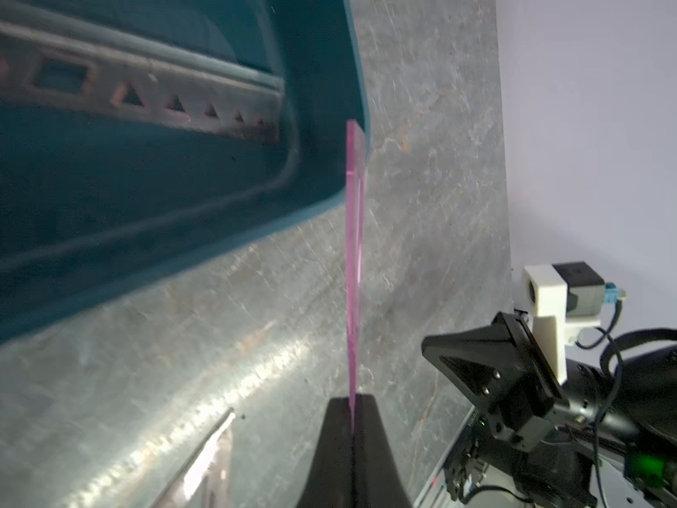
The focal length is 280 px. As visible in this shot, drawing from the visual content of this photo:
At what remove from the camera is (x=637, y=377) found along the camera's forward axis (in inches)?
8.21

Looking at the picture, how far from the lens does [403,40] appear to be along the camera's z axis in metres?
0.295

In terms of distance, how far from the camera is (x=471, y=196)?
1.390 ft

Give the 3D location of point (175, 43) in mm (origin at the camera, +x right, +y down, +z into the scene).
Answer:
(-89, -108, 155)

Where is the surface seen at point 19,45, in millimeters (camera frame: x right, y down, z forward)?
(-133, -81, 119)

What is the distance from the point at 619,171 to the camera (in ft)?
1.467

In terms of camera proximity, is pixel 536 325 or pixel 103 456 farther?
pixel 536 325

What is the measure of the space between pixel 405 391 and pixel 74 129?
1.143 ft

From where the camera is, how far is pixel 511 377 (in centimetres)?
22.6

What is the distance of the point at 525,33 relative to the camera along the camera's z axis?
460 millimetres

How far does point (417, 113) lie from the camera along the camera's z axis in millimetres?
319

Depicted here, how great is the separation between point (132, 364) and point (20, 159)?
102mm

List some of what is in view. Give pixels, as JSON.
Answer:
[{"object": "pink triangle", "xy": [354, 263]}]

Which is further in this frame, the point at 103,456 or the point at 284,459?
the point at 284,459

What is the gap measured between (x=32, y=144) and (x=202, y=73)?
3.38 inches

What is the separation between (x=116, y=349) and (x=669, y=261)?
715 mm

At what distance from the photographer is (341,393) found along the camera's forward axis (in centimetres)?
26.1

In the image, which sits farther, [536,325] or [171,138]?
[536,325]
